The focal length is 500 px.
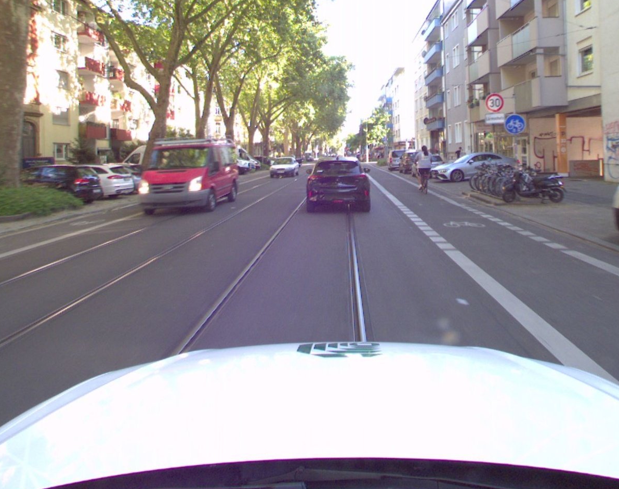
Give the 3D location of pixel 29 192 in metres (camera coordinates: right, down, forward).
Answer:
(-8.43, -1.62, 15.56)

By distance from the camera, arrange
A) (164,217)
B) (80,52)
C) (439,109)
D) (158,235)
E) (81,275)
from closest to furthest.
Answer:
(81,275) < (158,235) < (164,217) < (80,52) < (439,109)

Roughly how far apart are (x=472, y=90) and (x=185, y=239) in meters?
31.0

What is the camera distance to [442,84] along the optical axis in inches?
1993

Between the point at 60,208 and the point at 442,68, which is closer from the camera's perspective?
the point at 60,208

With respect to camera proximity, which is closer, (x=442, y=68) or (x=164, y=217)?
(x=164, y=217)

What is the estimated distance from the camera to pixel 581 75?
21086 mm

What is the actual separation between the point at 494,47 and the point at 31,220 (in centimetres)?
2688

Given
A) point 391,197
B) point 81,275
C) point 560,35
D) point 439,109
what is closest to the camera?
point 81,275

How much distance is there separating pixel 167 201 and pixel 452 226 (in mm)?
7779

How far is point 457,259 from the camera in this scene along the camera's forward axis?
741 centimetres

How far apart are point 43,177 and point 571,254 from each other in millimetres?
17219

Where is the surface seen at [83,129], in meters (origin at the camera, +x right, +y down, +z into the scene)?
(-18.14, -9.21, 40.40)

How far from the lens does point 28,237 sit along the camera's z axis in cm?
1130

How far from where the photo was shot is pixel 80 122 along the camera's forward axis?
141 ft

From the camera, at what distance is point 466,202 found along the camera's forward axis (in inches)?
646

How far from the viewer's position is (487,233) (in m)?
9.71

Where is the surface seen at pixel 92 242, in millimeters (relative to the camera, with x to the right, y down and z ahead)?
(-4007, -92, 9660)

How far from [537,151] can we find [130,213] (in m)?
22.8

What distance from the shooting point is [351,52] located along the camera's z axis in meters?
66.7

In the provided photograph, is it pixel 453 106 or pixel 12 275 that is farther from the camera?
pixel 453 106

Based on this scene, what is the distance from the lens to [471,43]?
33773 millimetres

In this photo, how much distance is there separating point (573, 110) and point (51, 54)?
115 ft
